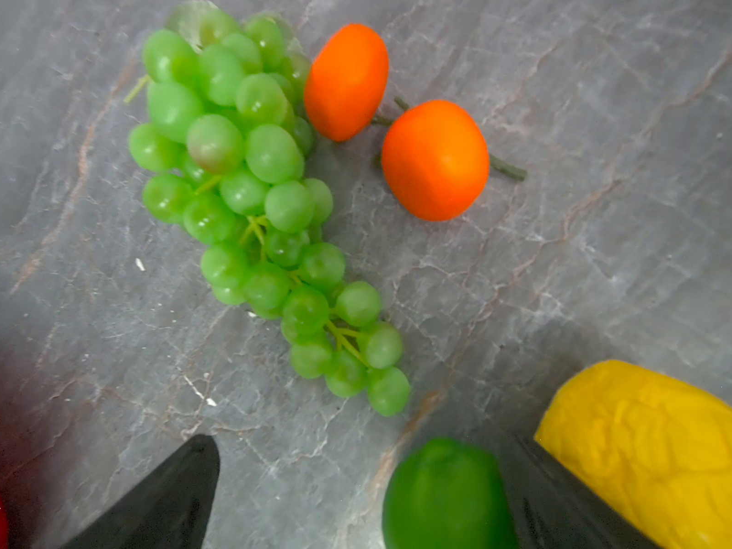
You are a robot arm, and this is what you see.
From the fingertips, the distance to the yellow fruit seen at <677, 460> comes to 7.8 centimetres.
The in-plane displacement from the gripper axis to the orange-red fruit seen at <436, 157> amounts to 2.9 centimetres to the right and 7.3 centimetres up.
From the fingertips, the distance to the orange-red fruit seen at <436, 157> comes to 9.3 centimetres.
